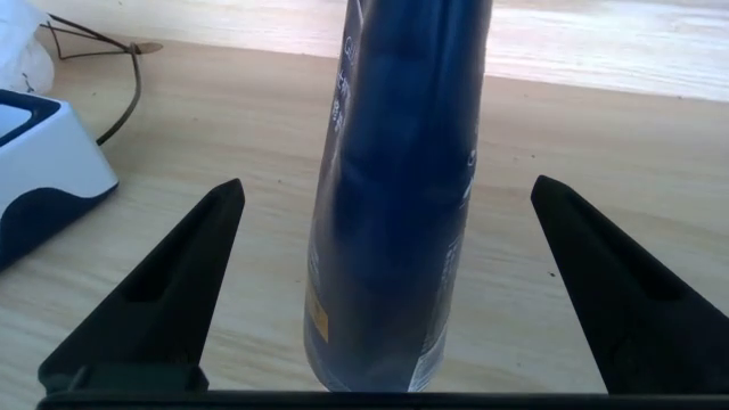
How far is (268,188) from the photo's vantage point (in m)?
0.288

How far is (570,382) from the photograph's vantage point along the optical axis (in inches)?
7.27

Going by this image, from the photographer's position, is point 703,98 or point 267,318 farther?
point 703,98

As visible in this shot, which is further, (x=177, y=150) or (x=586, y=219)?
(x=177, y=150)

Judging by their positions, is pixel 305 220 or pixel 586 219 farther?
pixel 305 220

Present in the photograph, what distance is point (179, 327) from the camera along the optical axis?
0.079 metres

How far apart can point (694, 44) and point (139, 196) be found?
20.47 inches

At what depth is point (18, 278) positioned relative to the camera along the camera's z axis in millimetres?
220

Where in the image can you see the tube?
(399, 125)

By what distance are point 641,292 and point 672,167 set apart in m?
0.320

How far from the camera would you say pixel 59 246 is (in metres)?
0.239

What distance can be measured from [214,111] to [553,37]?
0.359 metres

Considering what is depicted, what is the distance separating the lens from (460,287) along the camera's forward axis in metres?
0.224

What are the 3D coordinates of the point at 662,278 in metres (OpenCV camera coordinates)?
(0.065, 0.016, 0.080)

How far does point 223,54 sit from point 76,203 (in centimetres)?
31.6

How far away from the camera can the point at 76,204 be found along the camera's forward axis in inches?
9.79

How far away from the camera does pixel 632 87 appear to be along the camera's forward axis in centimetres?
40.2

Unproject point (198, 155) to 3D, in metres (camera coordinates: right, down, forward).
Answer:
(-0.140, -0.042, 0.319)
